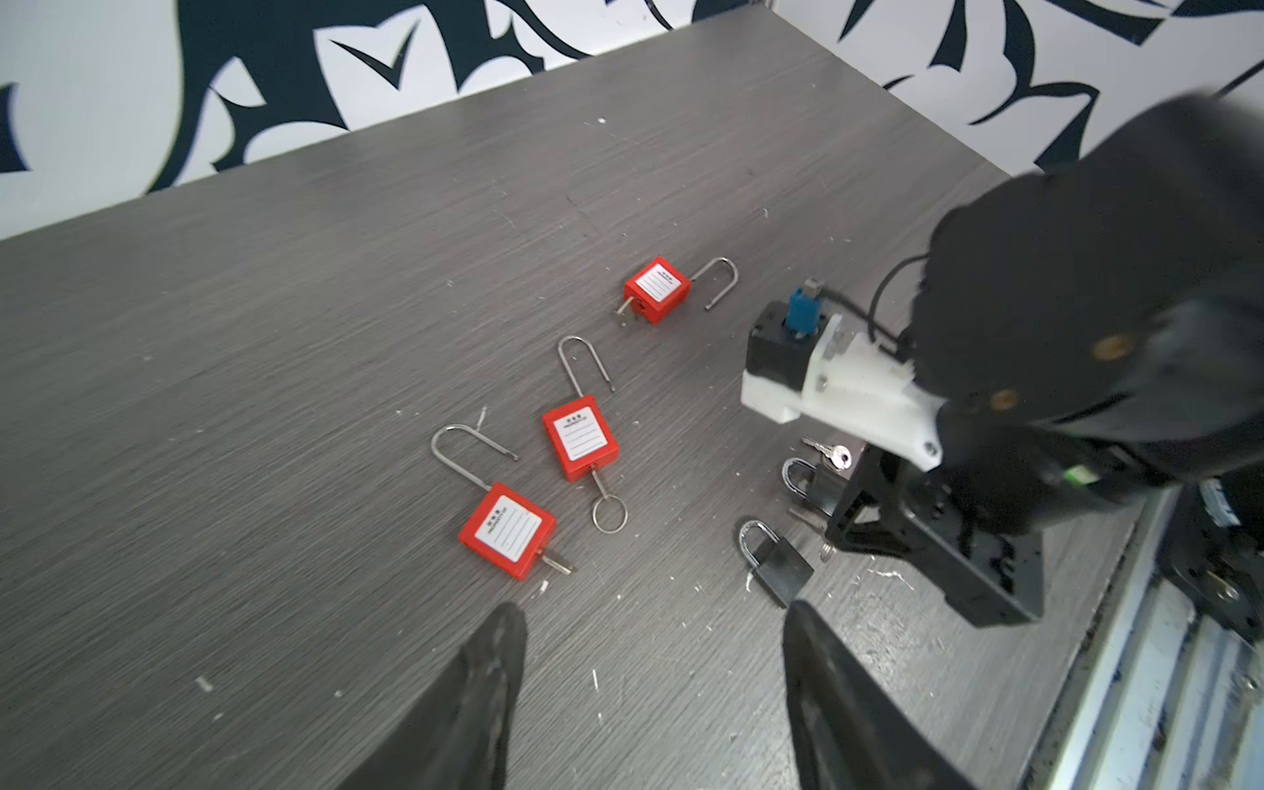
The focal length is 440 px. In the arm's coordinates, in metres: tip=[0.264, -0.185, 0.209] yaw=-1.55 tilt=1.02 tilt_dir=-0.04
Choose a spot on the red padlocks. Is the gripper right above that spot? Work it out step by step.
Red padlocks: pixel (507, 530)
Where the gripper would land: (609, 657)
Error right in the image ≈ -0.065 m
Error up in the image ≈ 0.063 m
Image right, in the arm's axes = (cos(yaw), sin(yaw)) = (cos(-1.55), sin(-1.55)) = (0.021, -1.000)
Image up, in the arm's axes = (-sin(yaw), cos(yaw)) = (1.000, 0.021)
Move = error right * image right + error up * image up = -0.065 * (0.021, -1.000) + 0.063 * (1.000, 0.021) = (0.062, 0.066) m
New position = tip + move = (0.264, -0.185) + (0.062, 0.066) = (0.326, -0.119) m
Length of the move = sqrt(0.062^2 + 0.066^2) = 0.091 m
Lined up (within 0.02 m)? 0.091 >= 0.02, so no
